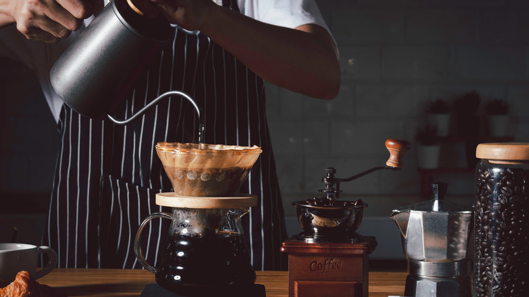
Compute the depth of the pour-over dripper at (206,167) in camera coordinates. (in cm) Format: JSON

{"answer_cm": 96.8}

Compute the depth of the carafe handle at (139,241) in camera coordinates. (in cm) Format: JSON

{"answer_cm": 103.0}

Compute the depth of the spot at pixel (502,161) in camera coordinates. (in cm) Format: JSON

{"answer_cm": 94.6}

